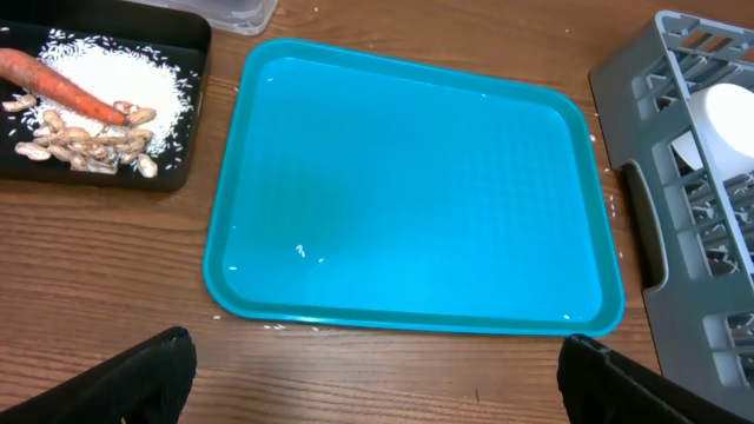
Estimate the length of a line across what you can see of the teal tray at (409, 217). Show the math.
Physical size ~ 41.3 cm
Edge pixels: (220, 175), (604, 203)
Size in the image = sqrt((604 - 220)**2 + (203 - 175)**2) = 385 px
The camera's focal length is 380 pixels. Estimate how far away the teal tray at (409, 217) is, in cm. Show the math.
Distance = focal length * physical size / size in the image = 380 * 41.3 / 385 = 40.8 cm
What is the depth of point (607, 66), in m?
0.508
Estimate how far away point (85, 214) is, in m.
0.322
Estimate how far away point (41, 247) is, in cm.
30.5
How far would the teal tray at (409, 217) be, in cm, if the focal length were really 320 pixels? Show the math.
Distance = focal length * physical size / size in the image = 320 * 41.3 / 385 = 34.3 cm
